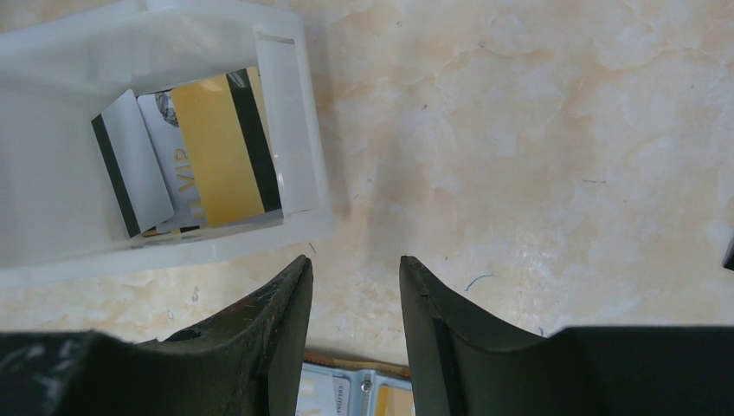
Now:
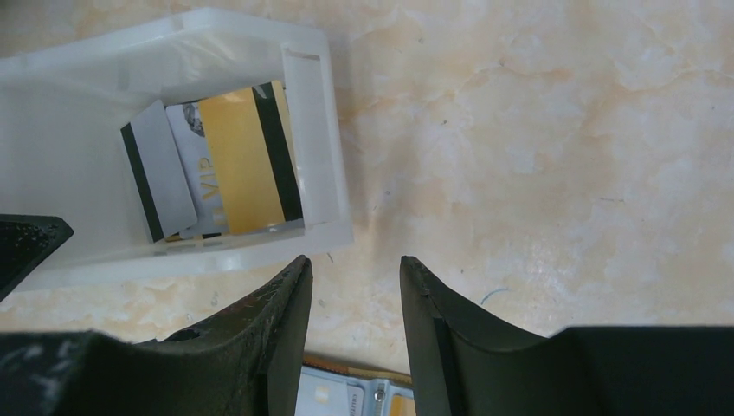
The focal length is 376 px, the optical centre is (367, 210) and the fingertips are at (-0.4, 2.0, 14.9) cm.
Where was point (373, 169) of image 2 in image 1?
[354, 157]
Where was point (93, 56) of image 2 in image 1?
[57, 43]
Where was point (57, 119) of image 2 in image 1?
[20, 110]
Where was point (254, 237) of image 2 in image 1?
[233, 228]
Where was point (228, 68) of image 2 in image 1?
[201, 54]
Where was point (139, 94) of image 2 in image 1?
[109, 84]
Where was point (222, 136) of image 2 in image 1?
[197, 126]
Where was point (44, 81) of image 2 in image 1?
[8, 72]
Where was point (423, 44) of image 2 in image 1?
[401, 27]
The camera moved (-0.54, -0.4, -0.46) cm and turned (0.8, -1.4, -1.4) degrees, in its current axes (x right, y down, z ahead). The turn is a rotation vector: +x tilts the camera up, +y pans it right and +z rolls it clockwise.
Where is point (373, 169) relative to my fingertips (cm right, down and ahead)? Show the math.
Match in image 1: (354, 157)
Lens distortion: small
Without the rotation = (354, 157) rotated by (-0.8, 1.4, 1.4) degrees = (364, 162)
Disparity in x = 364 − 373 = -9 px, too small to triangulate
Depth ≈ 23.6 cm
Right of the camera = (x − centre x) × depth ÷ focal length = (373 − 367) × 23.6 ÷ 376 = 0.4 cm
Down from the camera = (y − centre y) × depth ÷ focal length = (169 − 210) × 23.6 ÷ 376 = -2.6 cm
From the fingertips = (right, down, depth) − fingertips = (0.4, -2.6, 23.6) − (-0.4, 2.0, 14.9) = (0.8, -4.6, 8.7) cm
Between the fingers? no
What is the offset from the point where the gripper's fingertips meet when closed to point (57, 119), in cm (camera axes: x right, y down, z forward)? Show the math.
Match in image 1: (20, 110)
Lens distortion: small, but the shift is too small to rely on once the turn is undone
Depth ≈ 21.6 cm
Right of the camera ≈ -18.1 cm
Down from the camera ≈ -5.3 cm
From the fingertips = (right, down, depth) − fingertips = (-18.1, -5.3, 21.6) − (-0.4, 2.0, 14.9) = (-17.7, -7.3, 6.7) cm
Between the fingers? no
